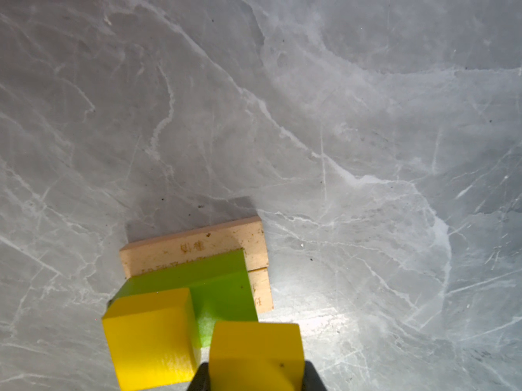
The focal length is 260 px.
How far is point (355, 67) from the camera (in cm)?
13.9
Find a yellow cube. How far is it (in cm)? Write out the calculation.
Location: (254, 354)
Endpoints: (209, 370), (303, 373)
Span in pixels = √((303 − 209)² + (373 − 370)²) = 94 px
Actual span ≈ 3.0 cm
Depth = focal length × actual span / span in pixels = 260 × 3.0 / 94 = 8.3 cm
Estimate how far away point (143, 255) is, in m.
0.134
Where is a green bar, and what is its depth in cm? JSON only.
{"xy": [215, 282], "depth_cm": 11.0}
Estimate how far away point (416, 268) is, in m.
0.170
